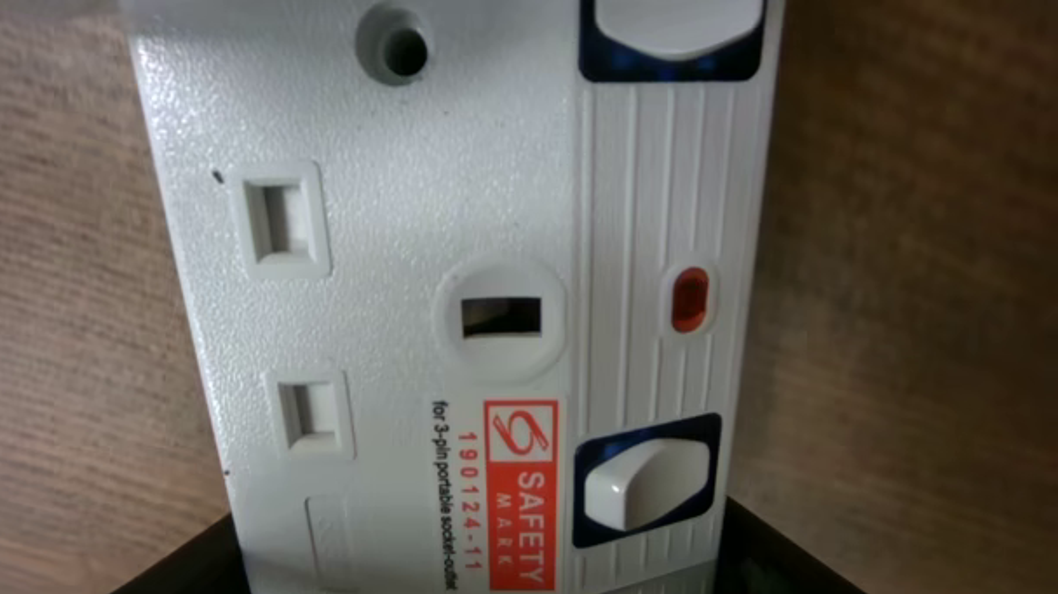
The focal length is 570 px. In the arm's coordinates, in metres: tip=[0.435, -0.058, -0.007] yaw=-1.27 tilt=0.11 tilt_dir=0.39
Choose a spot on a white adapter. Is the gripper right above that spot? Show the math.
White adapter: pixel (459, 168)
Going straight down, the gripper lands at: (494, 505)
Gap right in the picture ≈ -0.004 m
Gap up in the picture ≈ 0.059 m
Picture right, in the arm's axes = (cos(yaw), sin(yaw)) = (cos(-1.27), sin(-1.27)) = (0.296, -0.955)
Picture up, in the arm's axes = (-sin(yaw), cos(yaw)) = (0.955, 0.296)
Move = gap right × picture right + gap up × picture up = -0.004 × (0.296, -0.955) + 0.059 × (0.955, 0.296) = (0.055, 0.021) m
Target = tip + move = (0.435, -0.058) + (0.055, 0.021) = (0.490, -0.037) m
Length of the move = √(0.055² + 0.021²) = 0.059 m
Lined up (within 0.02 m)? 0.059 ≥ 0.02, so no
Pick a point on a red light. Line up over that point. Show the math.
Red light: pixel (692, 284)
Going straight down, the gripper lands at: (494, 505)
Gap right in the picture ≈ 0.021 m
Gap up in the picture ≈ 0.047 m
Picture right, in the arm's axes = (cos(yaw), sin(yaw)) = (cos(-1.27), sin(-1.27)) = (0.296, -0.955)
Picture up, in the arm's axes = (-sin(yaw), cos(yaw)) = (0.955, 0.296)
Move = gap right × picture right + gap up × picture up = 0.021 × (0.296, -0.955) + 0.047 × (0.955, 0.296) = (0.051, -0.006) m
Target = tip + move = (0.435, -0.058) + (0.051, -0.006) = (0.486, -0.064) m
Length of the move = √(0.051² + (-0.006)²) = 0.051 m
Lined up already (within 0.02 m)? 0.051 ≥ 0.02, so no
